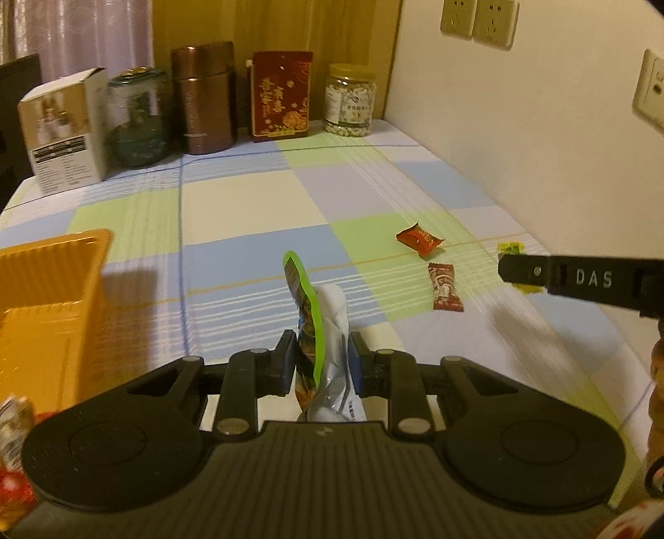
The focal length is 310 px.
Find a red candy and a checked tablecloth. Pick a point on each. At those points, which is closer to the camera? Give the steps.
Red candy: at (419, 239), depth ≈ 33.1 cm
Checked tablecloth: at (249, 207), depth ≈ 38.2 cm
Depths: 33.1 < 38.2
Closer to the camera: red candy
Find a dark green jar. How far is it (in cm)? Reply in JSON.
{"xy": [139, 118], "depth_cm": 39.6}
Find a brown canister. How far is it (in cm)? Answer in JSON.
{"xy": [203, 100], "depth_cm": 43.1}
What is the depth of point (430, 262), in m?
0.330
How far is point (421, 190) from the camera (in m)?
0.449
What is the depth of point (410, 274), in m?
0.315
